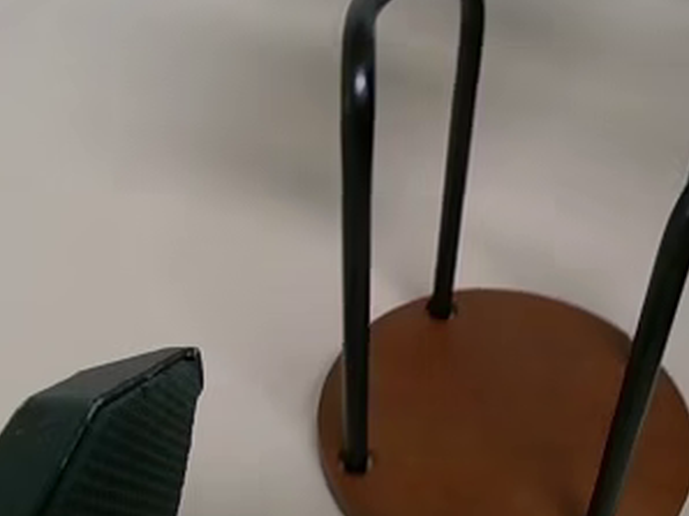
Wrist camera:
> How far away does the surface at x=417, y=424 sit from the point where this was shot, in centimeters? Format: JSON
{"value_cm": 25.0}
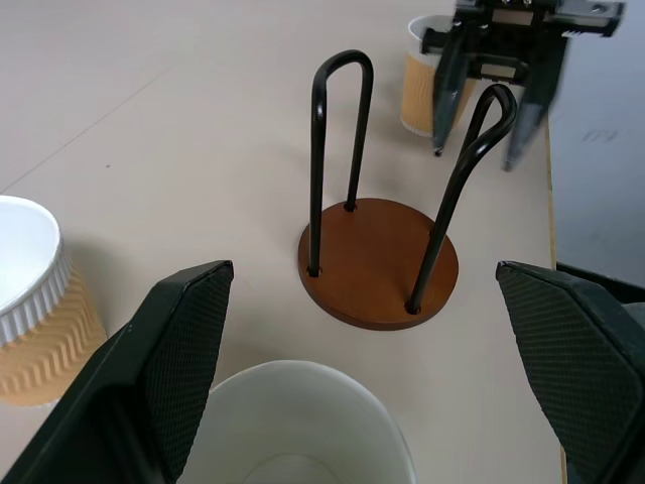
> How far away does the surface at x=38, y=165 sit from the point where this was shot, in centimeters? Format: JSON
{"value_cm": 31.7}
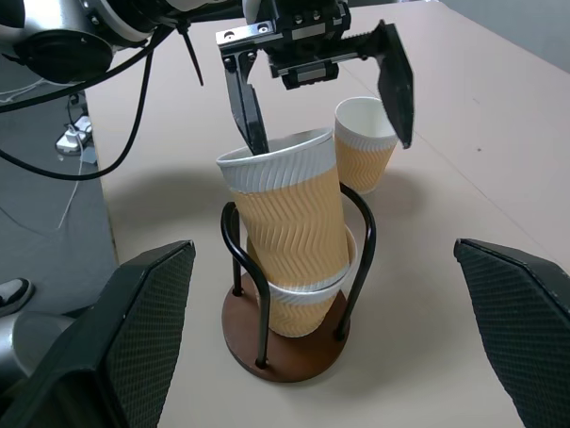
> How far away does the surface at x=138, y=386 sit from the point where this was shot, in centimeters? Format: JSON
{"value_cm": 6.6}
